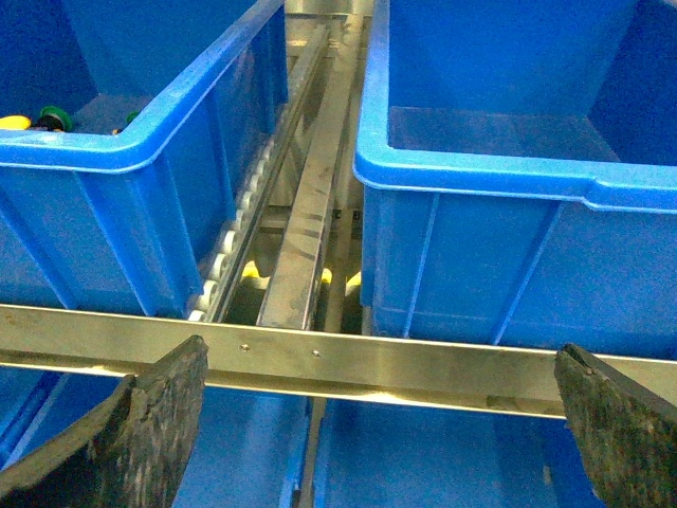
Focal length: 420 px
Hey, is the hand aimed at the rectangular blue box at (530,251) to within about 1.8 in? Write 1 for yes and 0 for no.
0
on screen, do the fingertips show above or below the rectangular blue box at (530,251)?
Below
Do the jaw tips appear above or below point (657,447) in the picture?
Above
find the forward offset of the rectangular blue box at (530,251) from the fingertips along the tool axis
Approx. 131 mm
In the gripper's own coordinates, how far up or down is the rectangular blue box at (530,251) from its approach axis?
45 mm down
